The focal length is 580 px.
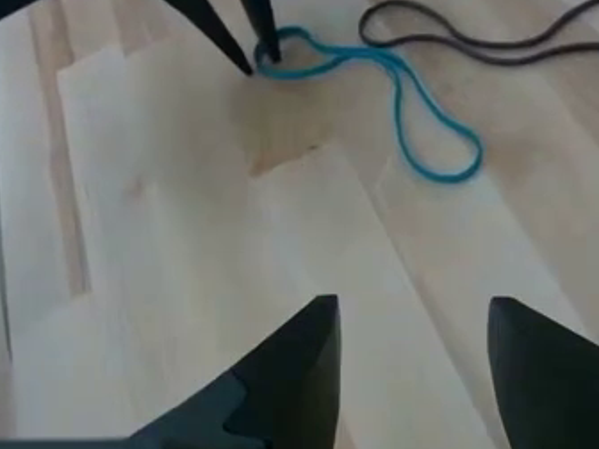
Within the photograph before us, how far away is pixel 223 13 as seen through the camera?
0.328m

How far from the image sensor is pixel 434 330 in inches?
8.15

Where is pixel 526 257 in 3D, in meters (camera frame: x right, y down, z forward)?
(0.084, 0.012, 0.206)

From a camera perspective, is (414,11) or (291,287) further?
(414,11)

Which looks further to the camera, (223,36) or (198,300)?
(223,36)

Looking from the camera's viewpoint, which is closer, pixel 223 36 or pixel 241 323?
pixel 241 323

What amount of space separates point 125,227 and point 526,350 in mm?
232

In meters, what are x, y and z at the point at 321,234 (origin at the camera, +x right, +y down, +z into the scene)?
(0.010, 0.004, 0.242)

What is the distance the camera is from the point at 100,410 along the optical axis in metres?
0.244

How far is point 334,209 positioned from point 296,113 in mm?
58

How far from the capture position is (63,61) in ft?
1.183

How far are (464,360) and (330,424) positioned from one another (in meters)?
0.120

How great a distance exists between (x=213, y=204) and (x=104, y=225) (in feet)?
0.190

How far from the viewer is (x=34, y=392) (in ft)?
0.853

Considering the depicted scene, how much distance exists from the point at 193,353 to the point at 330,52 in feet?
0.514

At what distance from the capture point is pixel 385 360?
0.209 m

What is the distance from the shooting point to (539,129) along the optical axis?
0.743 ft

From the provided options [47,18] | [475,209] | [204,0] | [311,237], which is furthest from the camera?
[47,18]

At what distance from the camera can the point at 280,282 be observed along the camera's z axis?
239 mm

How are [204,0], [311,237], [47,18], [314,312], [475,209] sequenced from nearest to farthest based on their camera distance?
1. [314,312]
2. [475,209]
3. [311,237]
4. [204,0]
5. [47,18]

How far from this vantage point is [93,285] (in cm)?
27.4

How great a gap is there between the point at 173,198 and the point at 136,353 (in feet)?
0.241

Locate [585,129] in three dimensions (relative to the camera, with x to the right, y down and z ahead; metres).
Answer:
(0.114, -0.038, 0.219)
